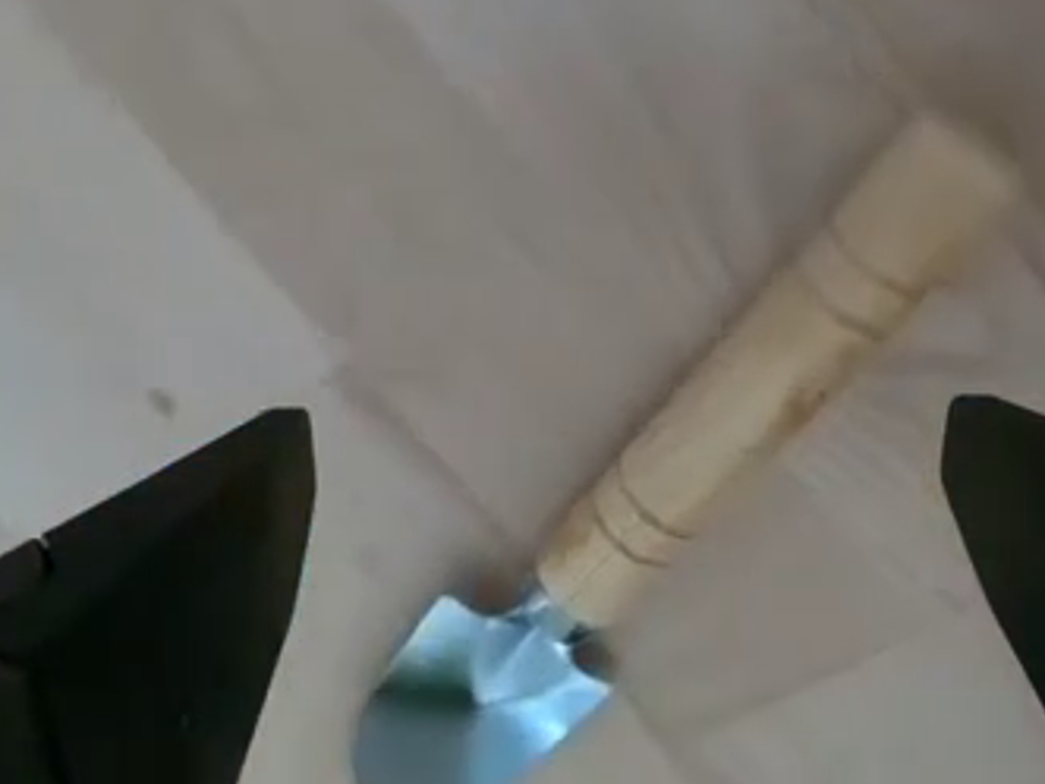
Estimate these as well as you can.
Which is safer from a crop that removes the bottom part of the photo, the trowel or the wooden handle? the wooden handle
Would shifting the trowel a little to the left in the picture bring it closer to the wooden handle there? no
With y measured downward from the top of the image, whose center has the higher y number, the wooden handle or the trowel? the trowel
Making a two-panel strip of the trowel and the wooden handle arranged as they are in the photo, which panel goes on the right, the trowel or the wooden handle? the wooden handle
